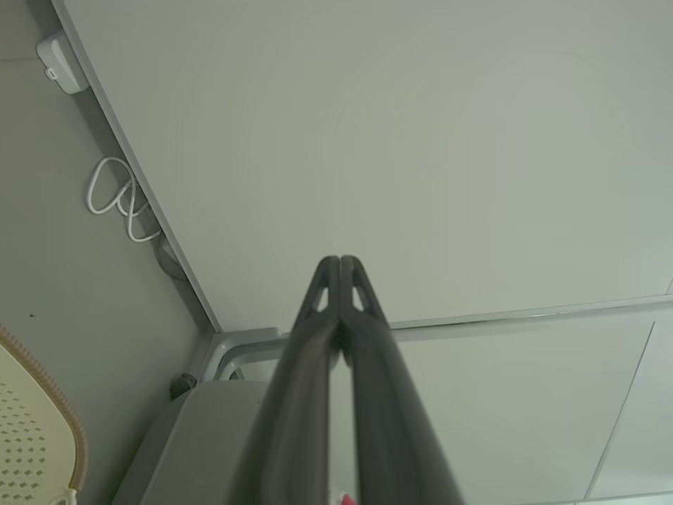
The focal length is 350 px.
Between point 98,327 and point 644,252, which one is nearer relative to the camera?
point 98,327

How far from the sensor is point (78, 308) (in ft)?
2.040

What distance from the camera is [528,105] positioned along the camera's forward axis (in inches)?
23.50

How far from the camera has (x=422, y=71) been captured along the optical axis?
1.896 feet

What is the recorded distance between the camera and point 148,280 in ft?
2.669

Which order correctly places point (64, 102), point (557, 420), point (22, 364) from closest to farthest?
point (22, 364) → point (64, 102) → point (557, 420)

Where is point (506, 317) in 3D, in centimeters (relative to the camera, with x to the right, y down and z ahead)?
(44.5, 17.0, 88.2)

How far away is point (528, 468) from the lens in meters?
1.278

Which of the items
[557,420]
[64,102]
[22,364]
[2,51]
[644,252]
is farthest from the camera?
[557,420]

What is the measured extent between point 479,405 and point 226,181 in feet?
3.292

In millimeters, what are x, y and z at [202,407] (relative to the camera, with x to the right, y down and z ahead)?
(-262, 305, 687)

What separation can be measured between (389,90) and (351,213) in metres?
0.258

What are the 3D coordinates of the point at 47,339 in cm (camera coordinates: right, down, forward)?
(-46.7, 14.0, 55.7)

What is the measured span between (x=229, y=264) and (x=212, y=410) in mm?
322

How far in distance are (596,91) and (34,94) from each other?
980 millimetres

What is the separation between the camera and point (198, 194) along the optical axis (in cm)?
73.7

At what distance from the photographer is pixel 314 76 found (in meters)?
0.594

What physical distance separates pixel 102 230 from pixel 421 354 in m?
0.838

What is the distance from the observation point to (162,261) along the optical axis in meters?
0.862

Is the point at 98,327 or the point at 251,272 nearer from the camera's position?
the point at 98,327

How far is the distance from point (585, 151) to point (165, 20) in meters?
0.795

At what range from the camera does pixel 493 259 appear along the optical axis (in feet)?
2.585
